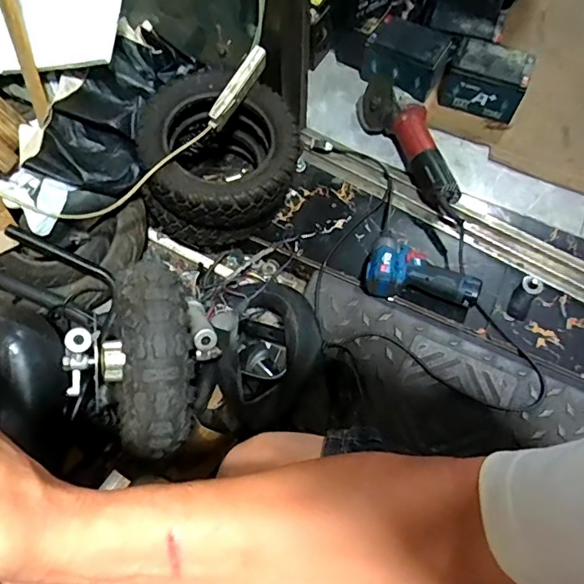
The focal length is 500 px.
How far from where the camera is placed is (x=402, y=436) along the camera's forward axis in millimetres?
795

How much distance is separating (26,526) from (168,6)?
91.2 centimetres

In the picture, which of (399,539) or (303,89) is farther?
(303,89)

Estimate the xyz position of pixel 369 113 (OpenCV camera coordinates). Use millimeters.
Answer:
(157, -365, 1028)

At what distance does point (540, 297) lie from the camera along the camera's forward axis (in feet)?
2.868

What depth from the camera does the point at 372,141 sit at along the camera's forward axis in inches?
39.89

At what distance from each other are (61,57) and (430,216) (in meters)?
0.687

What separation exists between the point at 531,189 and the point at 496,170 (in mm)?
76

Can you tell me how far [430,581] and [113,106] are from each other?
849 millimetres

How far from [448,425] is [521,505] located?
553mm

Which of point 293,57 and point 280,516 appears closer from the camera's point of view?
point 280,516

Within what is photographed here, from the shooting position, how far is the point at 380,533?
303mm

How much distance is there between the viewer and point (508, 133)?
40.02 inches

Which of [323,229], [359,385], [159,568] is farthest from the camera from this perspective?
[323,229]

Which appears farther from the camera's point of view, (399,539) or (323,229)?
(323,229)

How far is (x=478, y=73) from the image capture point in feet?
3.255

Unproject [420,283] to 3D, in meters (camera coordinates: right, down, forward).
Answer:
(0.218, -0.015, 0.853)

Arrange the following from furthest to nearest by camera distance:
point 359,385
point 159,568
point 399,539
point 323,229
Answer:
point 323,229, point 359,385, point 399,539, point 159,568

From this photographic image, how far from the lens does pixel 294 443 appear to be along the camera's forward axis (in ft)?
1.330

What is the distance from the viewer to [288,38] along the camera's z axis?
0.828m

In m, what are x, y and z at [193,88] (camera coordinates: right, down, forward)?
(-0.163, -0.334, 0.829)

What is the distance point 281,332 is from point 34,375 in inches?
14.74

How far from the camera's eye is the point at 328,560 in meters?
0.295
